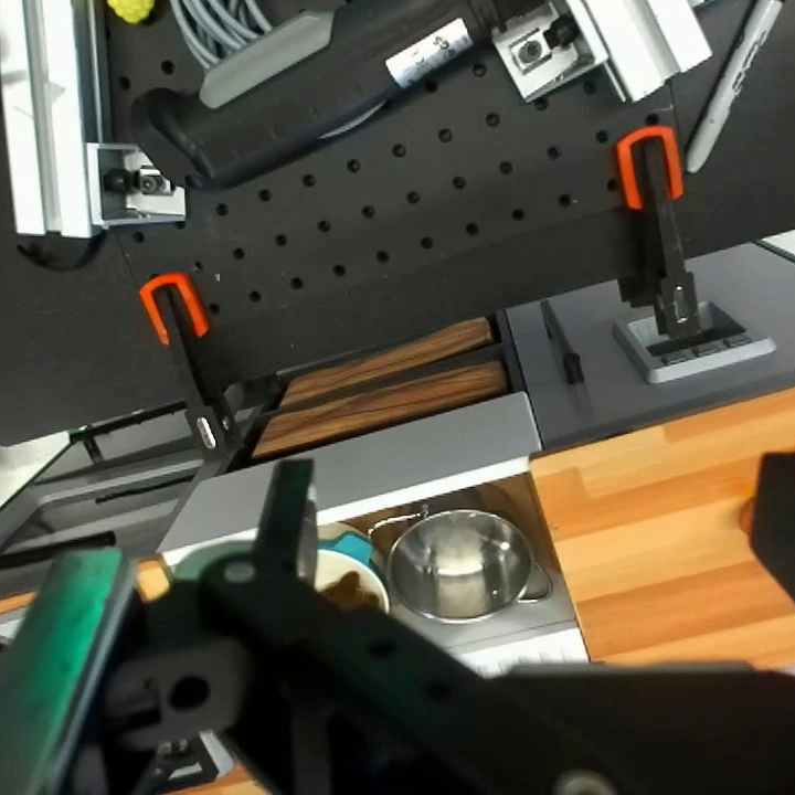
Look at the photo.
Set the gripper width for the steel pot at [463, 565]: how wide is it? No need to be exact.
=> ~13 cm.
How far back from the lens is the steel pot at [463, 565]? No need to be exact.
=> ~77 cm.
